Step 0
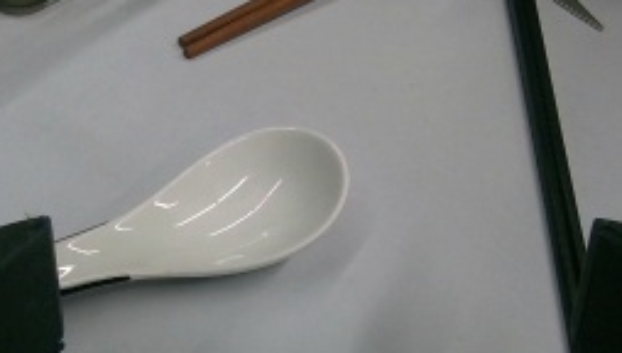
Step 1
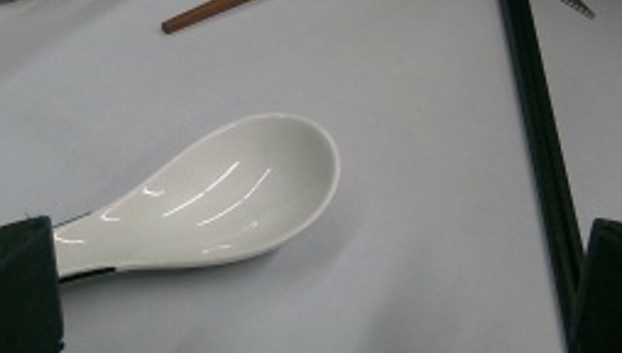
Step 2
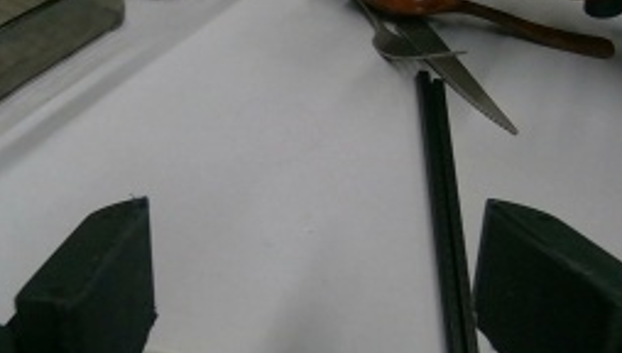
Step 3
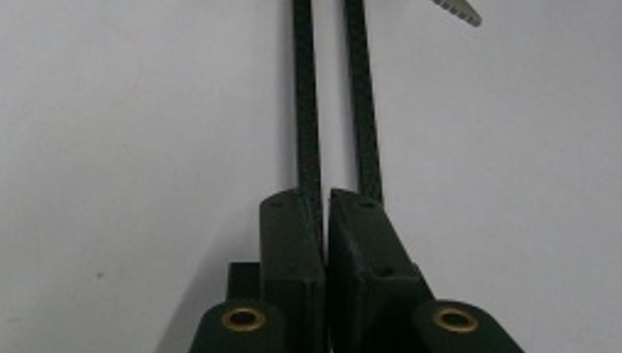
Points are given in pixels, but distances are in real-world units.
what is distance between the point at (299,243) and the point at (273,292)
12 mm
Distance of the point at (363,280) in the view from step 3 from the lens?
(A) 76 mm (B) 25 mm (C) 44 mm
(A) 76 mm
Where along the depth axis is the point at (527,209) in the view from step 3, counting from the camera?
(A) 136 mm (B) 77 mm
(A) 136 mm
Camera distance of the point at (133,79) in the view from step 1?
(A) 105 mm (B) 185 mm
(B) 185 mm
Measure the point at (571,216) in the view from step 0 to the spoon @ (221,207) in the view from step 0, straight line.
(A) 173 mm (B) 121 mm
(B) 121 mm
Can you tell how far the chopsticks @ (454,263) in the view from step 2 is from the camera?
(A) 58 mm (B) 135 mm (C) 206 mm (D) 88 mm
(C) 206 mm
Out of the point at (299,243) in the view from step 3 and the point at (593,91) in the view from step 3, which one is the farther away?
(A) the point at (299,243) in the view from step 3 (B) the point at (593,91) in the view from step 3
(B) the point at (593,91) in the view from step 3
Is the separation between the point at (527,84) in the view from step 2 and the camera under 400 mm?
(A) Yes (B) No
(A) Yes
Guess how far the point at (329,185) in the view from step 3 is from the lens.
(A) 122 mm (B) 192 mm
(A) 122 mm
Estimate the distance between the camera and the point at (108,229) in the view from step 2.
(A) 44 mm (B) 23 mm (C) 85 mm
(C) 85 mm
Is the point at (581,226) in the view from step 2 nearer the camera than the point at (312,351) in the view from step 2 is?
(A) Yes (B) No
(B) No
